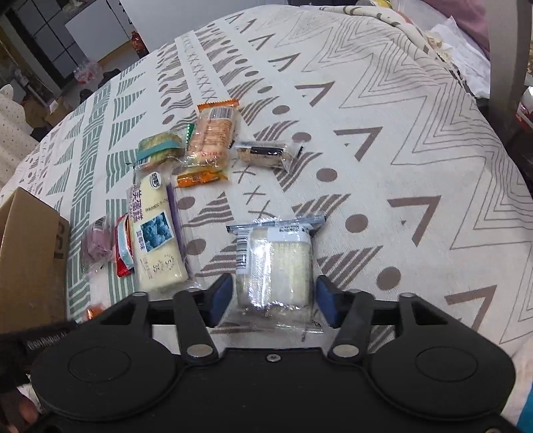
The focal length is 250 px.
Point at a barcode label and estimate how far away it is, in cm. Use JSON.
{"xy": [243, 235], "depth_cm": 14.5}
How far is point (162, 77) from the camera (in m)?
0.342
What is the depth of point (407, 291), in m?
0.141
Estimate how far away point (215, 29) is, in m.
0.380
